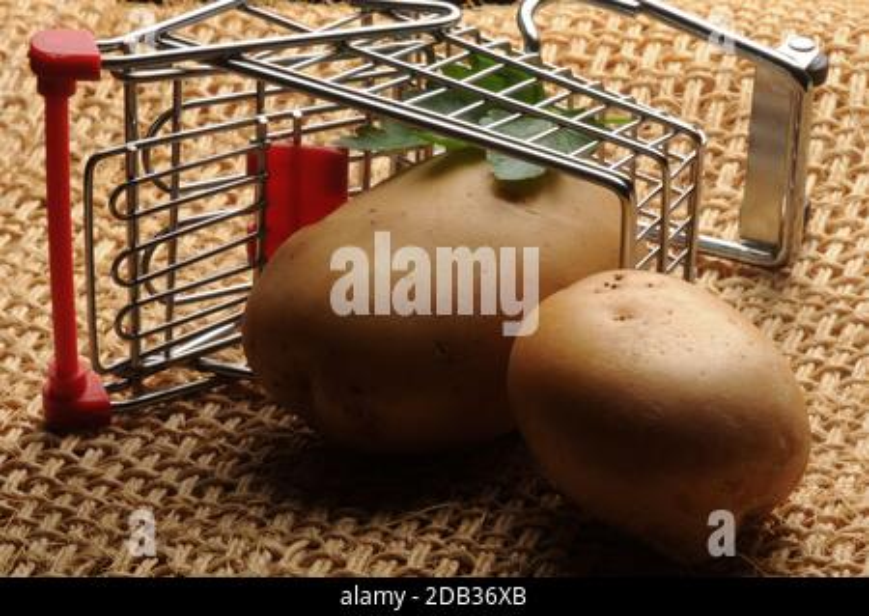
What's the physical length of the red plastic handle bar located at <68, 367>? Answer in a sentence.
Tip to tip, the red plastic handle bar located at <68, 367> measures about 8.3 centimeters.

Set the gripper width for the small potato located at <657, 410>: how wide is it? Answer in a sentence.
From the image, the width of the small potato located at <657, 410> is estimated at 5.6 centimeters.

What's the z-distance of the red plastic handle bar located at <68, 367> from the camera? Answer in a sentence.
In camera coordinates, the red plastic handle bar located at <68, 367> has a depth of 61.5 centimeters.

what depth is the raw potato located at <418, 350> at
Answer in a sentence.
Seen from the camera, the raw potato located at <418, 350> lies at a depth of 57.6 centimeters.

